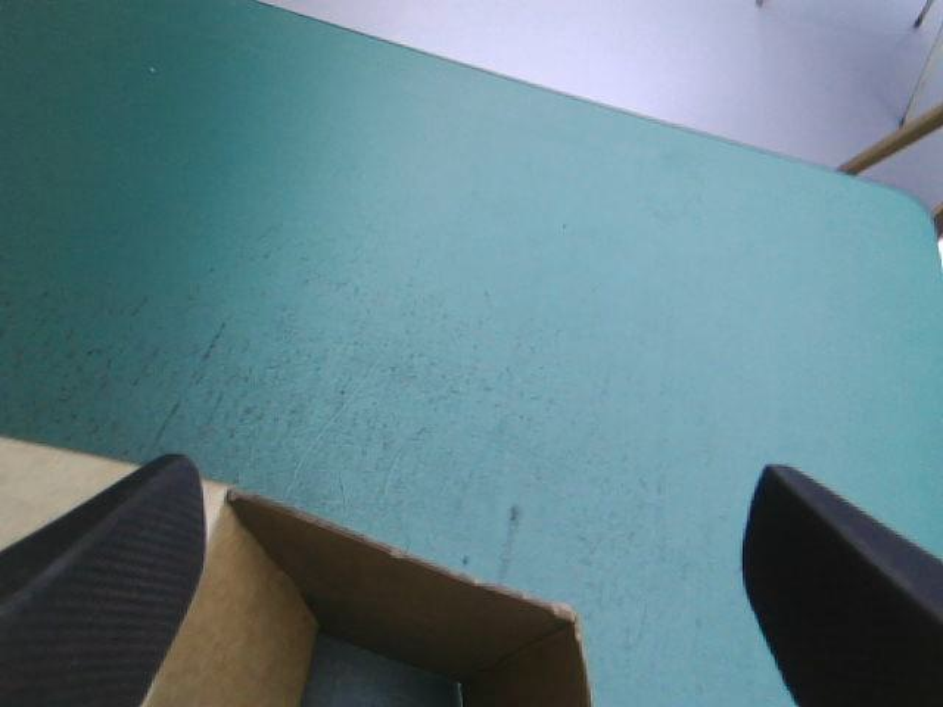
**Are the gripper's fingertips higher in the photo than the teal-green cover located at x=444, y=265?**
No.

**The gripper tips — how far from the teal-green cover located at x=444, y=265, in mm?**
About 367 mm straight-line.

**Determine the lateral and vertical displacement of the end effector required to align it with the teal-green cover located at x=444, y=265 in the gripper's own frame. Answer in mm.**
It's 19 mm left and 64 mm down.

